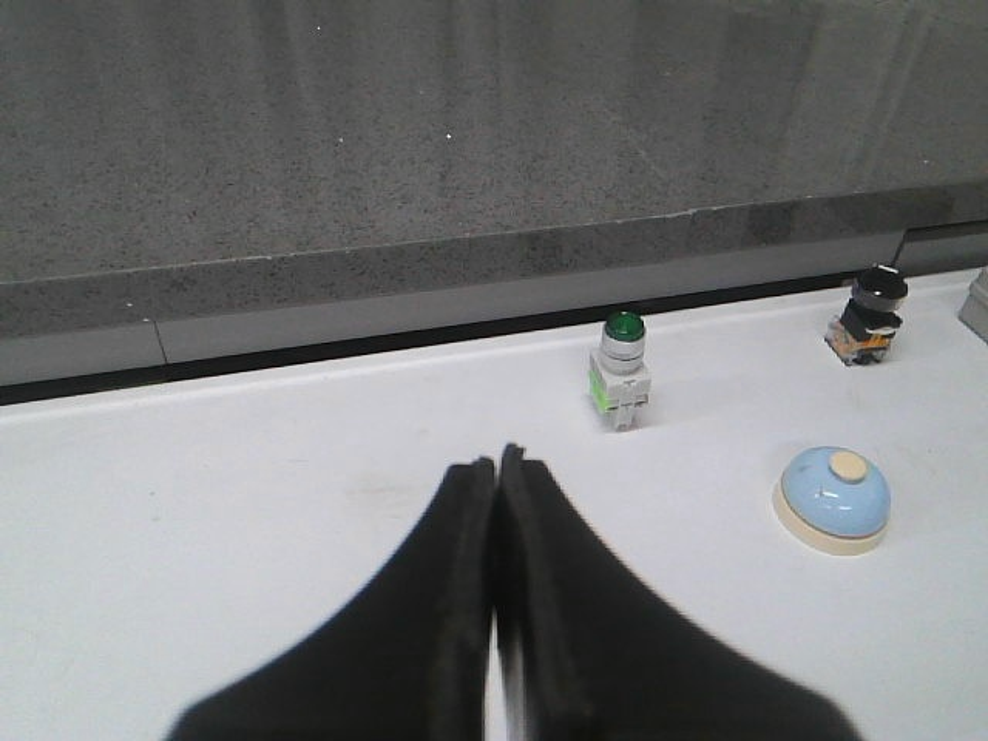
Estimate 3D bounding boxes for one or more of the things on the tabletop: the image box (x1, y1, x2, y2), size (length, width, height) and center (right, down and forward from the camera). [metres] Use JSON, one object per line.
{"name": "light blue round button", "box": [781, 446, 891, 537], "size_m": [0.055, 0.038, 0.043], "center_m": [0.193, 0.075, 0.440]}

